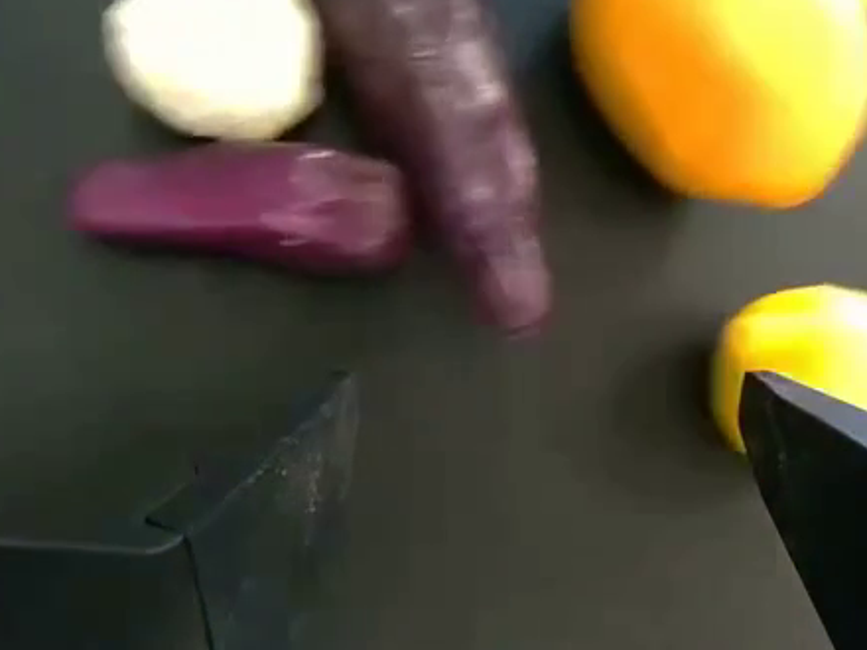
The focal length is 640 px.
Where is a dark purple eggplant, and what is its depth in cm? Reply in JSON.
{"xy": [410, 28], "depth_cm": 11.9}
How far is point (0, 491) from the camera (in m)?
0.11
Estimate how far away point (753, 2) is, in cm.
12.7
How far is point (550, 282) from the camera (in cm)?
16.0
